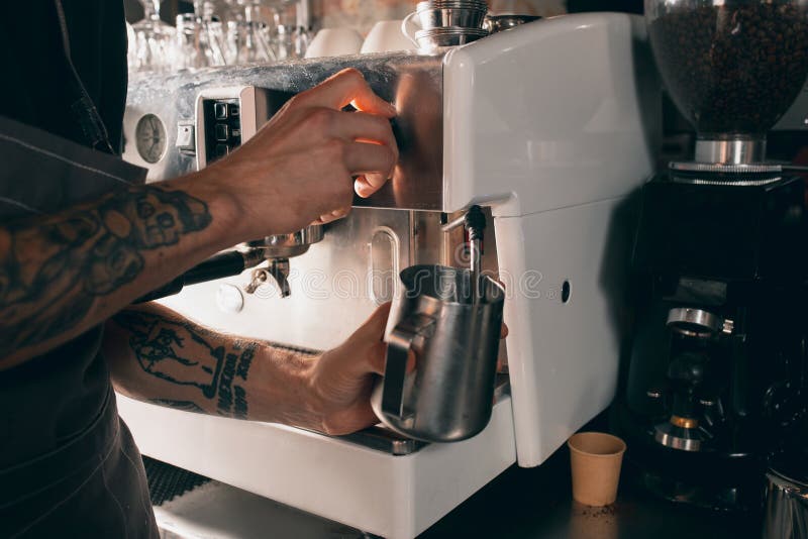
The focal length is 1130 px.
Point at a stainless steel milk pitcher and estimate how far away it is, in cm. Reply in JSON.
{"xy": [441, 354], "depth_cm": 77.5}
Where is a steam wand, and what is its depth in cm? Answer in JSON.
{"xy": [474, 244], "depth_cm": 80.2}
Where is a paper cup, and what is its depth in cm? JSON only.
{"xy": [595, 467], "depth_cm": 95.9}
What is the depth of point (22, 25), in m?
0.779
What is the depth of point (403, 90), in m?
0.836
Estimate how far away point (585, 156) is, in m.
0.961
